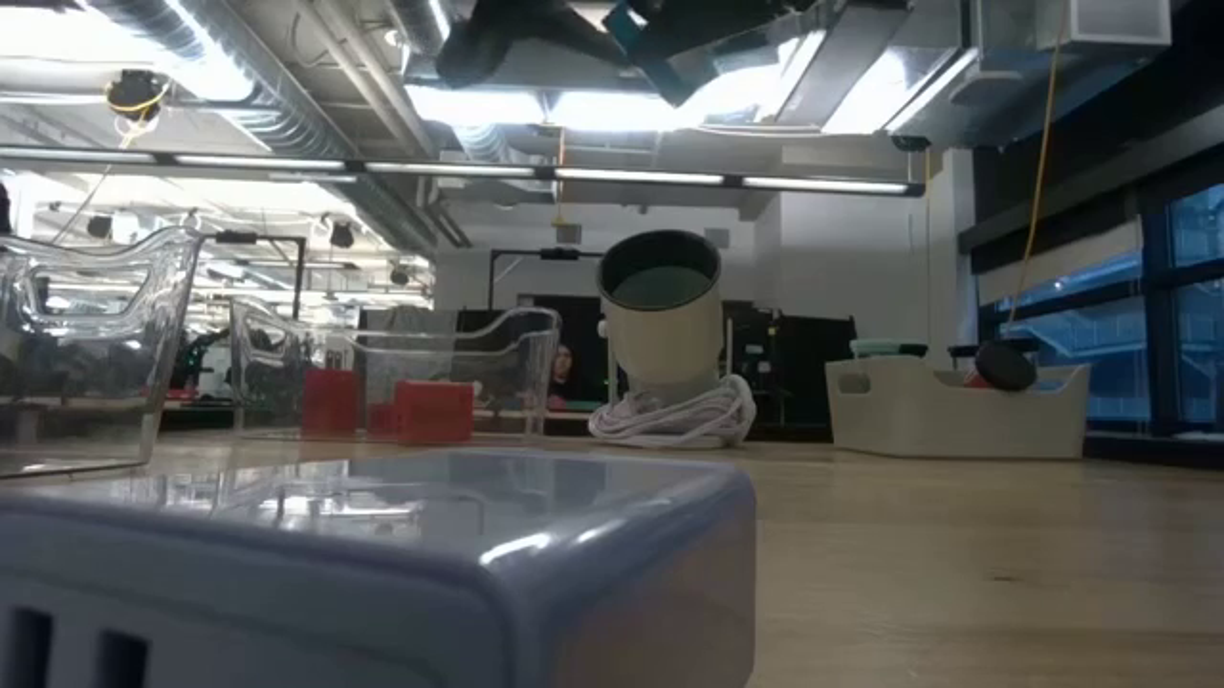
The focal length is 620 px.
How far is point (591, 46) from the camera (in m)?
0.361
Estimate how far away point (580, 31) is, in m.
0.358
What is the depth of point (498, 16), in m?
0.362
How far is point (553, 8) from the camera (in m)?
0.362
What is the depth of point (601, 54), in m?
0.364
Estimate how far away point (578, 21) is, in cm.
36.8
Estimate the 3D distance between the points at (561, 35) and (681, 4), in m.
0.077
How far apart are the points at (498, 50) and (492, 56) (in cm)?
0.6
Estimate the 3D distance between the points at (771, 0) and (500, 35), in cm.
18.0
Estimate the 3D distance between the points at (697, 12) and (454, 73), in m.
0.152
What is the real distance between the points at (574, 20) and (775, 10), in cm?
12.5
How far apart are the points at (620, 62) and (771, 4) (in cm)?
12.0
